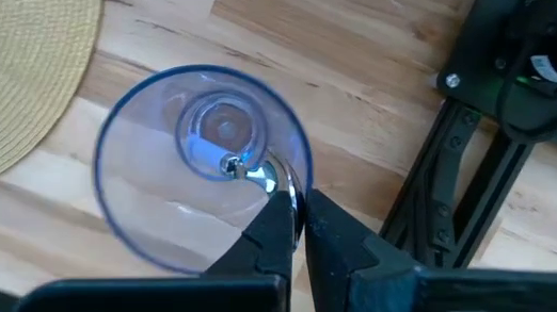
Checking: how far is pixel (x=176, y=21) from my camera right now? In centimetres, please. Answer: The depth is 25.9 centimeters.
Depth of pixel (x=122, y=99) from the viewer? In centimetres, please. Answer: Maybe 26.7 centimeters.
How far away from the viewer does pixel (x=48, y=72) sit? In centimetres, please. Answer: The depth is 25.6 centimeters.
